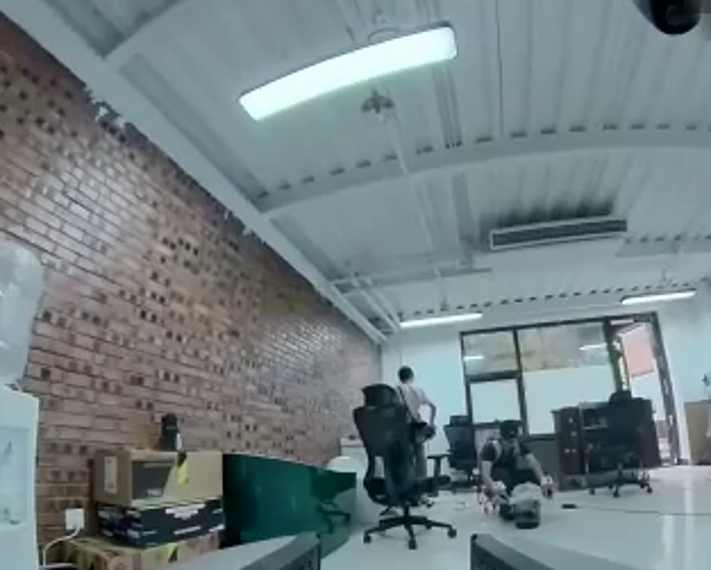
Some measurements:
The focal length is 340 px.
Q: Determine the distance from the spot at pixel <226, 105> to the spot at pixel <187, 135>. [m] Use a full sentence.
A: In the real scene, the spot at pixel <226, 105> and the spot at pixel <187, 135> are separated by 0.41 m, point to point.
Q: Work out how far the office chair located at <400, 464> is from the camera's viewpoint. [m] Use a full sentence.
A: The distance between the lens and the office chair located at <400, 464> is 2.10 m.
Q: Looking at this photo, is the spot at pixel <619, 198> or the spot at pixel <505, 527> farther from where the picture was taken? Use a full sentence.
A: In terms of distance to the camera, between the spot at pixel <619, 198> and the spot at pixel <505, 527> the larger belongs to the spot at pixel <619, 198>.
